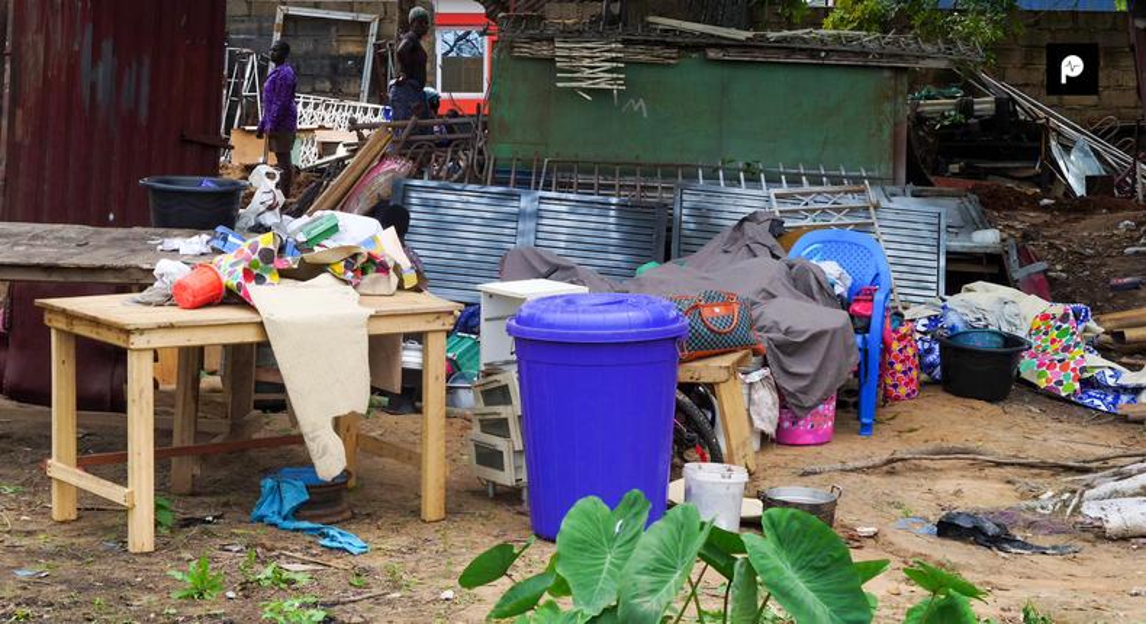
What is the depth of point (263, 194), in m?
7.383
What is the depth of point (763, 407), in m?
8.094
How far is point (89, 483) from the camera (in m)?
5.893
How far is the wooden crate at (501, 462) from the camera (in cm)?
672.7
